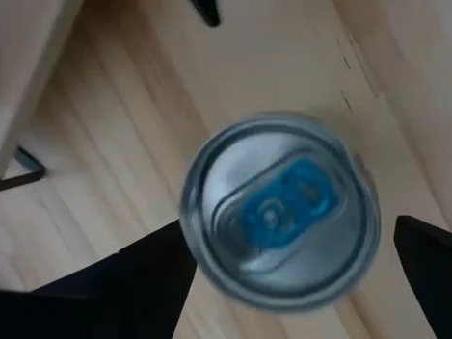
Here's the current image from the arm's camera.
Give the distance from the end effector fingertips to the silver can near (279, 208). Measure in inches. The distance from the fingertips to the silver can near (279, 208) is 1.3 inches.
